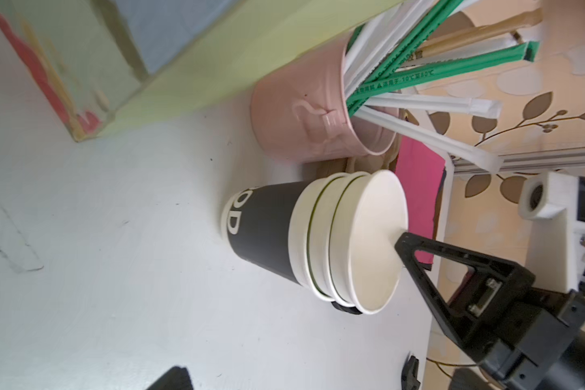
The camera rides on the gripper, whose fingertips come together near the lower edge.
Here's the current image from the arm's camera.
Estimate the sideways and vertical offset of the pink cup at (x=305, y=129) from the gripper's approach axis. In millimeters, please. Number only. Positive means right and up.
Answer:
[-12, 56]
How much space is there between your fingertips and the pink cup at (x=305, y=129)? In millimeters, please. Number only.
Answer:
192
